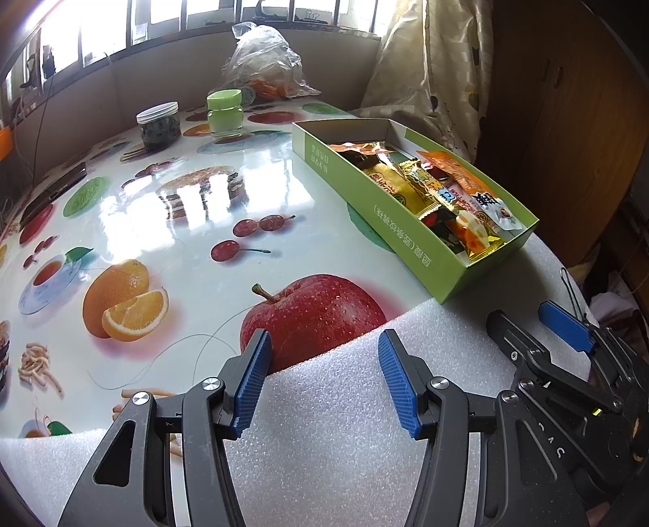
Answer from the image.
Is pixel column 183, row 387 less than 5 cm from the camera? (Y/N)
N.
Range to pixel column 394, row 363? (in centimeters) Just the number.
9.3
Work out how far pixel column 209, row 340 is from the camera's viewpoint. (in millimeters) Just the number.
122
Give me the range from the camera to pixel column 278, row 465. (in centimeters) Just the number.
8.2
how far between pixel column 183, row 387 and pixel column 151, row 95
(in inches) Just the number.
25.4
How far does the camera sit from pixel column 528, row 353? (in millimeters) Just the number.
89
